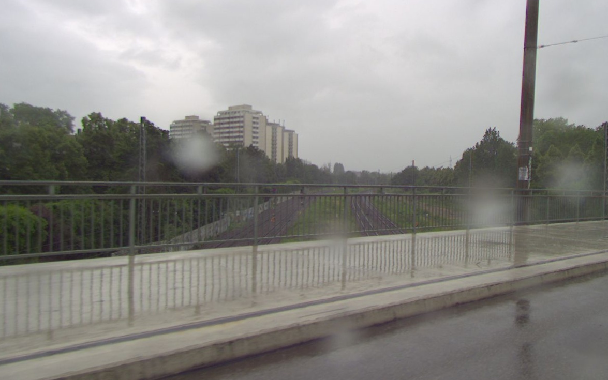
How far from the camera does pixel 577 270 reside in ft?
28.2

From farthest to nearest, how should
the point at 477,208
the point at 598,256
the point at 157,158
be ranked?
the point at 157,158 → the point at 477,208 → the point at 598,256

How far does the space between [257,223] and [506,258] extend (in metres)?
4.67

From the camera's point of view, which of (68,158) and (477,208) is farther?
(68,158)

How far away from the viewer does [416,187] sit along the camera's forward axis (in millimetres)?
13063

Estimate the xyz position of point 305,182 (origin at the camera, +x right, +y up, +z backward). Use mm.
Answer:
(48, 155, -10751)

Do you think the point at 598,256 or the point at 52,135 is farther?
the point at 52,135

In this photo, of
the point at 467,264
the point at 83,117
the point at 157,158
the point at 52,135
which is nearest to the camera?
the point at 467,264

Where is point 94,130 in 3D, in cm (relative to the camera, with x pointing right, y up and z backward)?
(-2861, 786, -7173)

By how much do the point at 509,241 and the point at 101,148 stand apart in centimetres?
7085

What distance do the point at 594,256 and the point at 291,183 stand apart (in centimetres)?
603

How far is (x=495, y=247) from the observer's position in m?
10.3

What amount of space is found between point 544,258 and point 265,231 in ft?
17.3

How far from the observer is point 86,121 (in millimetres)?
73176

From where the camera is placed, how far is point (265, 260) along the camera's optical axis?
27.4 feet

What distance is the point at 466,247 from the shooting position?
10.4 metres

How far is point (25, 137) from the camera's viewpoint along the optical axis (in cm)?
5545

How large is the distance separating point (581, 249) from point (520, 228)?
4.60 m

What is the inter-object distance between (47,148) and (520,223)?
206 feet

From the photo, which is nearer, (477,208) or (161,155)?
(477,208)

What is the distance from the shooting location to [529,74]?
55.4ft

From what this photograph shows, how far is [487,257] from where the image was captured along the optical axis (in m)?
9.07

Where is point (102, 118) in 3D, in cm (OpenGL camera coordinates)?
(-2845, 974, -7392)
